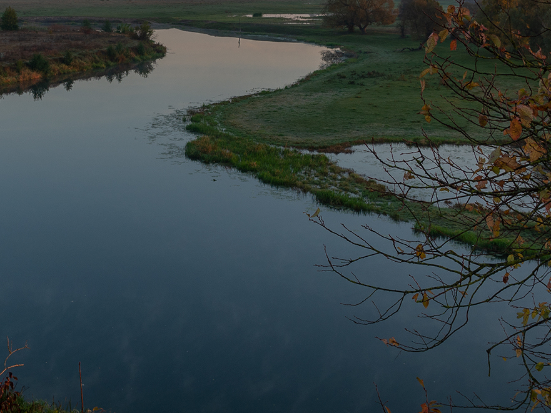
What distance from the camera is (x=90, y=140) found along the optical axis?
3301cm

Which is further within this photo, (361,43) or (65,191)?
(361,43)

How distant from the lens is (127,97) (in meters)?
44.1

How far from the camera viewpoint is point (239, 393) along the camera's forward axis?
45.0ft

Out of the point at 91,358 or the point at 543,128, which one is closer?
the point at 543,128

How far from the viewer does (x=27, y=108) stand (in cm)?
4067

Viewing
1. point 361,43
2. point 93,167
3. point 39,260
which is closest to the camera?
point 39,260

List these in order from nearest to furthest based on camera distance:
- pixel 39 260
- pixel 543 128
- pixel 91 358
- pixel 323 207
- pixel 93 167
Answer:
pixel 543 128, pixel 91 358, pixel 39 260, pixel 323 207, pixel 93 167

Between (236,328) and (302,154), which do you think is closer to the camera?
(236,328)

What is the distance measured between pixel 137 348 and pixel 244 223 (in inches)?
321

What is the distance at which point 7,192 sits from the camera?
25284 mm

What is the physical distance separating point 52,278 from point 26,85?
33342 millimetres

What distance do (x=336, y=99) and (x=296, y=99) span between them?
2.00 meters

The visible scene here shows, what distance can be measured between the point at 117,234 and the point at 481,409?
11393 millimetres

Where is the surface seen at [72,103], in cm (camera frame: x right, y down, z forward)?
(-1120, -571, 4226)

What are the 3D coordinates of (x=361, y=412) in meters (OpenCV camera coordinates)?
(1.32, 3.38, 13.49)

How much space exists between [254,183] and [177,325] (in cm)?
1117

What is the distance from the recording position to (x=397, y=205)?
23507 millimetres

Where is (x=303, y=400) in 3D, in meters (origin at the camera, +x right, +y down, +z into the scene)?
(0.41, 3.28, 13.69)

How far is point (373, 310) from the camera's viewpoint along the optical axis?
57.5 ft

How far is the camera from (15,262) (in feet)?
62.8

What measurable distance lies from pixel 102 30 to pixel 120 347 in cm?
6541

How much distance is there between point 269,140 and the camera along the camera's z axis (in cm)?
3209
